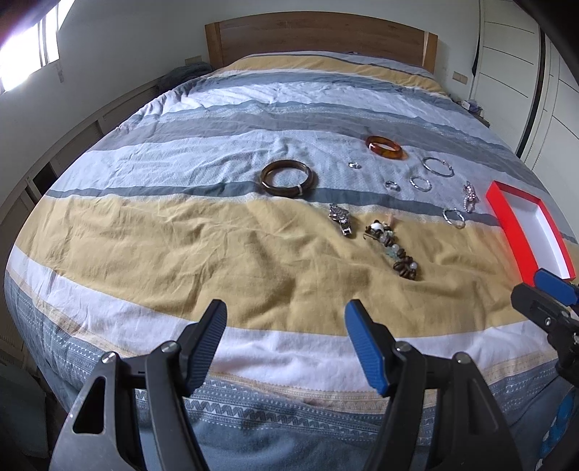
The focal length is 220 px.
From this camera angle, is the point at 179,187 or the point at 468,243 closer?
the point at 468,243

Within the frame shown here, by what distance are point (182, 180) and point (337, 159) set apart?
25.0cm

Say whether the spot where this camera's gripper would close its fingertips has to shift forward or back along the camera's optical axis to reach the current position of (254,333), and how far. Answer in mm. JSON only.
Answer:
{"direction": "forward", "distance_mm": 45}

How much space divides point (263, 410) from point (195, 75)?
2007mm

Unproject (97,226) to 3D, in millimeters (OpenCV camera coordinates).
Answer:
(-304, -28, 262)

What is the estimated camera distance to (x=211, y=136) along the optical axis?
0.42 meters

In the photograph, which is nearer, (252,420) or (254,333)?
(252,420)

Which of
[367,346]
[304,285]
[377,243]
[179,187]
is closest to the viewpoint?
[367,346]

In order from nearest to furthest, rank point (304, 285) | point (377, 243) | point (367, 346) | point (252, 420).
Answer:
point (367, 346) → point (252, 420) → point (304, 285) → point (377, 243)

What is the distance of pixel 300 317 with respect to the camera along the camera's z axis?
18.3cm

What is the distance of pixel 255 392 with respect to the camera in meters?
0.14

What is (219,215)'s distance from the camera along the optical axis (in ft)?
0.87

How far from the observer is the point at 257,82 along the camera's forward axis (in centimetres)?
82.8

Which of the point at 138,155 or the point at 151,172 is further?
the point at 138,155

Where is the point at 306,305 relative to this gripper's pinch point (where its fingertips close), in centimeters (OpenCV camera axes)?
(1.8, 2.0, 5.9)

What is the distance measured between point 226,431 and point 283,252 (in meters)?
0.17

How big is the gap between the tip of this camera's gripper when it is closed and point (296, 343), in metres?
0.06

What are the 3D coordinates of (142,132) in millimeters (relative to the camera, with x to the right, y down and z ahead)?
(-430, -333, 501)

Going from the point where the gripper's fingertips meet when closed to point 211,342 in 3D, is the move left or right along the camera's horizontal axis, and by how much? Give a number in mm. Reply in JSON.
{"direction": "left", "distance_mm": 33}

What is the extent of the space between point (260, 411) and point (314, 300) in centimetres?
10.7

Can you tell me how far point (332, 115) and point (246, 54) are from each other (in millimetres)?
1485

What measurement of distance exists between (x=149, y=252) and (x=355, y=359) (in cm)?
24.8

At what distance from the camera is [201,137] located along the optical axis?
16.47 inches

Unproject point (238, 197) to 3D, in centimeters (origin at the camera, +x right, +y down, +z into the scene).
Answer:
(-6.3, -6.1, 28.3)

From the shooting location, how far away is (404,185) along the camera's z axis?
29.7 centimetres

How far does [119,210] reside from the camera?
277 millimetres

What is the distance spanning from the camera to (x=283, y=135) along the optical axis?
391mm
